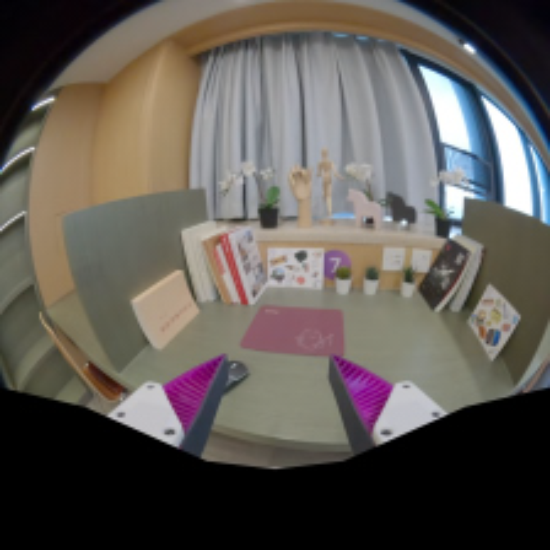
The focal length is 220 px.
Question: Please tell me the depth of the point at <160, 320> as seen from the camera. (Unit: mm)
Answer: About 533mm.

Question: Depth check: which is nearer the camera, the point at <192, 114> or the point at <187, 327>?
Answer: The point at <187, 327>.

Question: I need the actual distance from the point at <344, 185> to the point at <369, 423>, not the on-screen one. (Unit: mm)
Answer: About 1193mm.

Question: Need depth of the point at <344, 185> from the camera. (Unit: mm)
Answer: About 1070mm.

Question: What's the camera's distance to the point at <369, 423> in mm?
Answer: About 71mm.

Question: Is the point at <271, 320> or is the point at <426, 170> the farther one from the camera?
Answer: The point at <426, 170>.

